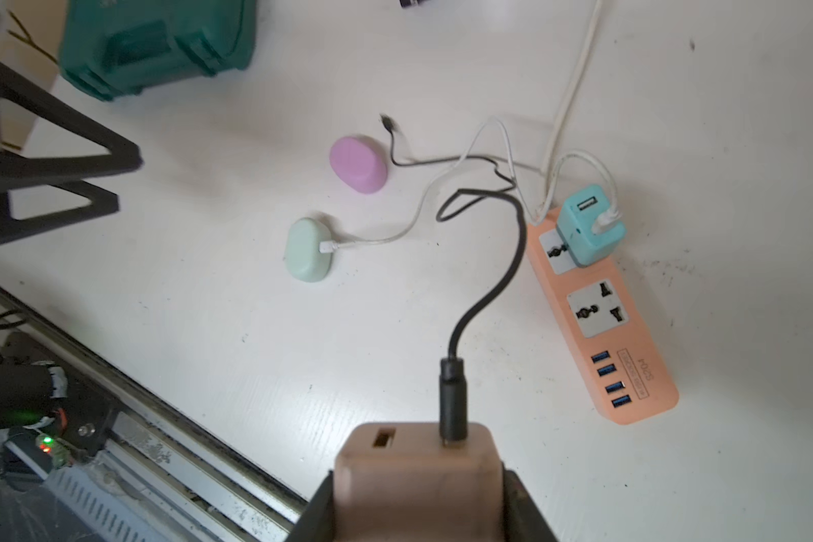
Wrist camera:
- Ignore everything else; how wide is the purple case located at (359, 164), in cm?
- Around 4.1 centimetres, I'd say.
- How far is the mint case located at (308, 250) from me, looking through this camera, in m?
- It's 0.340 metres away.
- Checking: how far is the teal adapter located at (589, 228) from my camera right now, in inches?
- It's 8.8 inches away.
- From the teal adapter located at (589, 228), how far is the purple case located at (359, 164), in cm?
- Somewhere around 21.9 centimetres.
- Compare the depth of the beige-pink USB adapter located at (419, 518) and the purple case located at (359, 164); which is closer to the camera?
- The beige-pink USB adapter is closest.
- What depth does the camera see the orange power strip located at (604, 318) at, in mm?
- About 256 millimetres from the camera.
